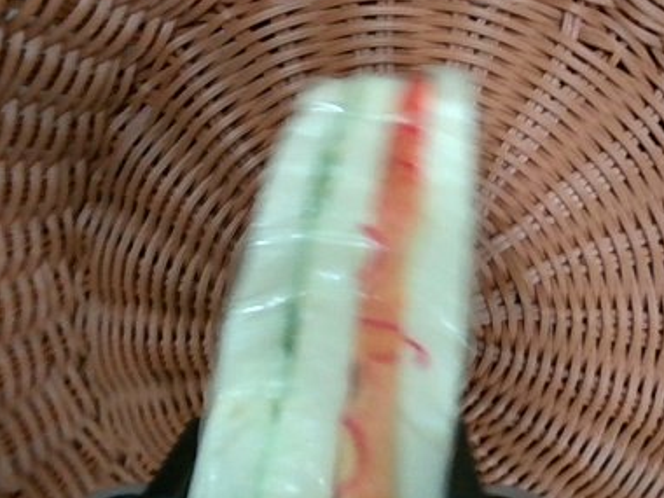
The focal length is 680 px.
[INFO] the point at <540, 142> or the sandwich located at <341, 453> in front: the sandwich located at <341, 453>
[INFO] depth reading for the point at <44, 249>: 0.223 m
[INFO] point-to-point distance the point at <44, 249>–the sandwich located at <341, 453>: 0.137 m
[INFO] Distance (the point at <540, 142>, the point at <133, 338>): 0.147 m
